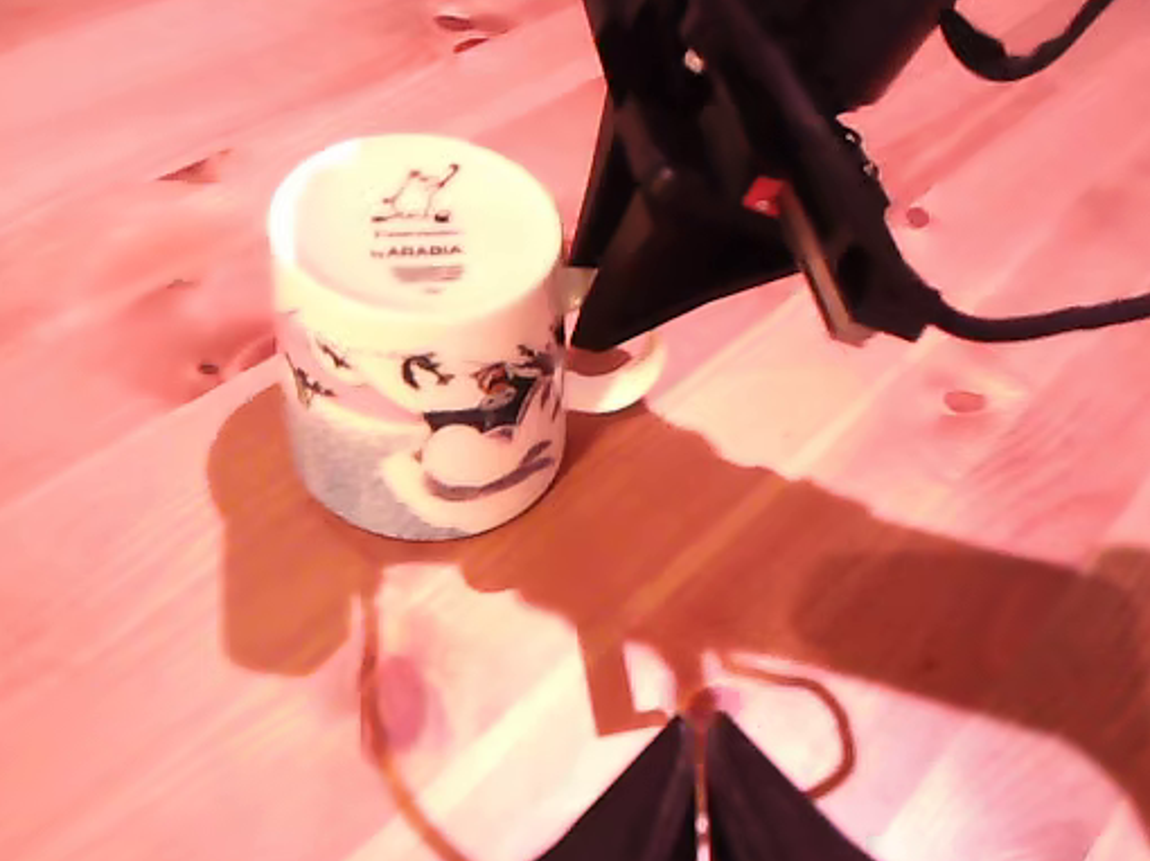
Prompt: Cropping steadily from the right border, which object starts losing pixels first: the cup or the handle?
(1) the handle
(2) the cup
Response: 1

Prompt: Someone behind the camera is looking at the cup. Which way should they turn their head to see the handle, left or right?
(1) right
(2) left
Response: 1

